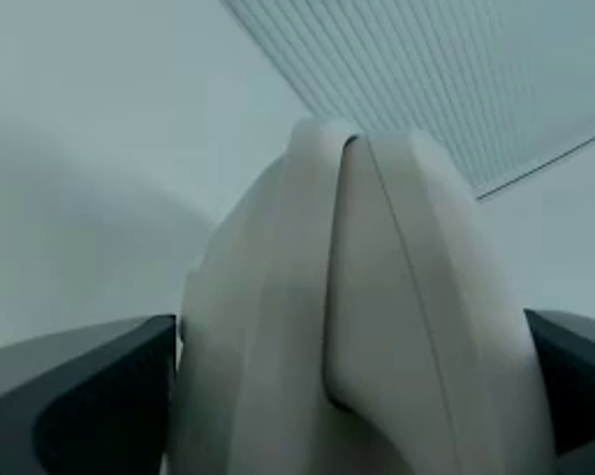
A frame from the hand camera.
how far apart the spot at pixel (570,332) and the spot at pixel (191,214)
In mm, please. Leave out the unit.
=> 257
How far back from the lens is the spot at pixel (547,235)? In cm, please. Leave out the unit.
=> 85.9
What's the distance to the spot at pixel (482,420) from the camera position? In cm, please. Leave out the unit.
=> 7.2
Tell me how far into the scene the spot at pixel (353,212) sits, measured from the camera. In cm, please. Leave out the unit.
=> 10.0
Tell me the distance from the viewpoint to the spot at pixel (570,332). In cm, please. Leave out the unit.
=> 8.2
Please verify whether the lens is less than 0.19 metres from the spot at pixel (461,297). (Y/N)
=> Y
